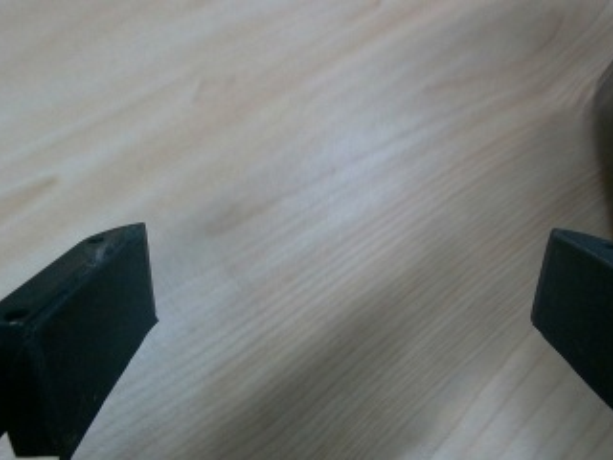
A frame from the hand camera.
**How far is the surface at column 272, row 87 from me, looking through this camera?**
18 cm

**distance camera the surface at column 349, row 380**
13 cm

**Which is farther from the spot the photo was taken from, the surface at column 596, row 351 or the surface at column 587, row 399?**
The surface at column 587, row 399

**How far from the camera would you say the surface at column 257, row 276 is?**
15 cm

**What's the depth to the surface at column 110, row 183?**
16 cm

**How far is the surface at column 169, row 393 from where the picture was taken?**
13 cm

